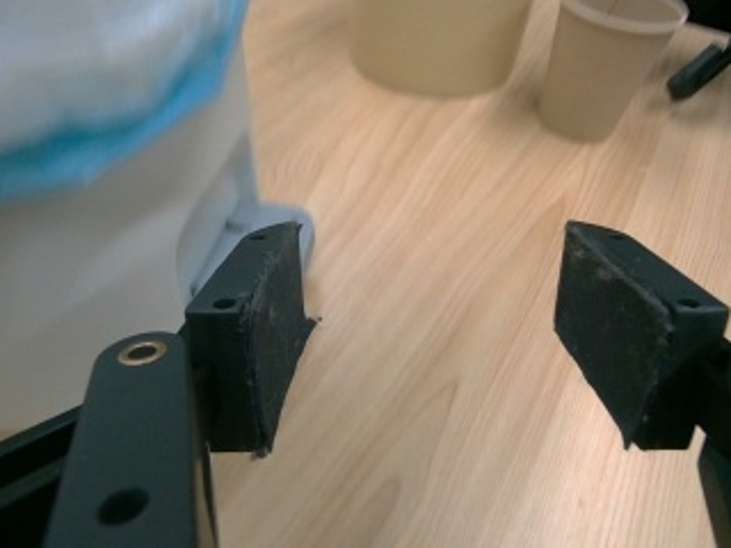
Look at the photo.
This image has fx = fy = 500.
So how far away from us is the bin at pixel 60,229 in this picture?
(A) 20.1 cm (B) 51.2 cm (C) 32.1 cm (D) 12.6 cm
D

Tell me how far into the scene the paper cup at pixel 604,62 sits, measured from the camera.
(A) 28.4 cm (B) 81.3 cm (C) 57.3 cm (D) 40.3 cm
A

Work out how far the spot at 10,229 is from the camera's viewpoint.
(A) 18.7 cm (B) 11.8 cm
B

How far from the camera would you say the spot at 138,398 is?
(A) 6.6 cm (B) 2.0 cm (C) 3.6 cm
A

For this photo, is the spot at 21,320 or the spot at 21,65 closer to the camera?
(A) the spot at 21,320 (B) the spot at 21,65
B

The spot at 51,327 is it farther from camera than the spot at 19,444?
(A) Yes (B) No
A

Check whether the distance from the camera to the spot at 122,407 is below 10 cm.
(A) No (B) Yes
B

